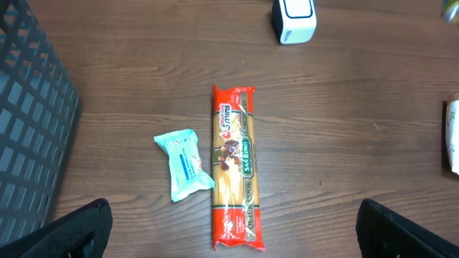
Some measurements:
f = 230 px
Along the gripper's own axes, the quick-cook pasta packet seen at [237, 219] is offset from the fingertips by 0.012m right, 0.232m down and 0.210m forward.
